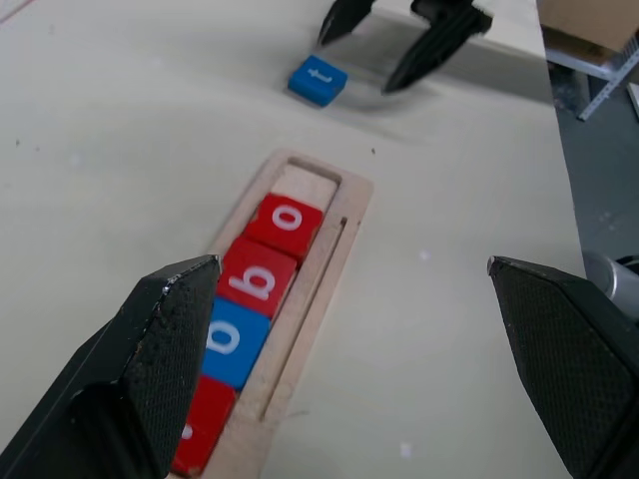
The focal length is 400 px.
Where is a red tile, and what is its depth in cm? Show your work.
Pixel: (285, 224)
Edge pixels: (257, 211), (314, 237)
Size in pixels = sqrt((314 - 257)^2 + (237 - 211)^2) = 63 px
Real size: about 3.1 cm
Depth = focal length * real size / size in pixels = 400 * 3.1 / 63 = 19.7 cm
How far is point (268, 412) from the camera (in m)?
0.15
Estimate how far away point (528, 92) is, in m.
0.31
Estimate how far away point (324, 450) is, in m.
0.15
